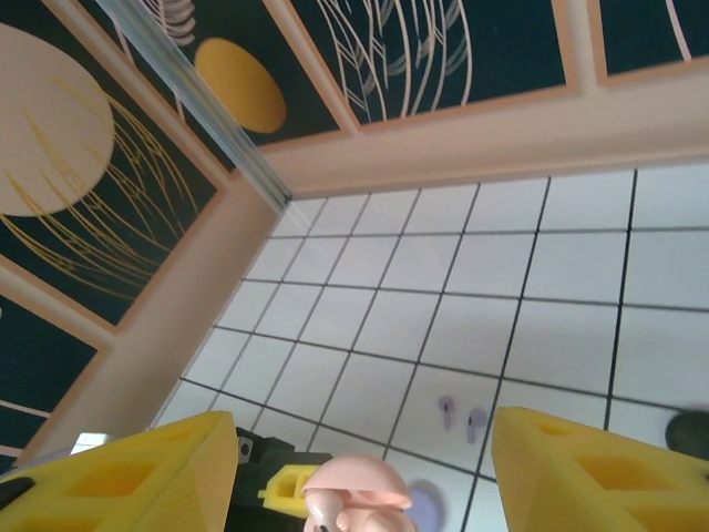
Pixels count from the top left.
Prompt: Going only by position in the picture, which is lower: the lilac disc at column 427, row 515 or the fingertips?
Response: the lilac disc at column 427, row 515

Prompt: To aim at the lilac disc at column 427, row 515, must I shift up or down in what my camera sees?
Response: down

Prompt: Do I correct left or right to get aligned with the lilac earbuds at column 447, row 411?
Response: right

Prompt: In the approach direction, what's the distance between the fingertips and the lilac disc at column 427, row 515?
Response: 19.4 cm

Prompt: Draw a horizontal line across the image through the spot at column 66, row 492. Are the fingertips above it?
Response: yes

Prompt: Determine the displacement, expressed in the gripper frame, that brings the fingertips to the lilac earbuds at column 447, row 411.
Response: right by 9.4 cm, down by 26.2 cm and forward by 27.4 cm

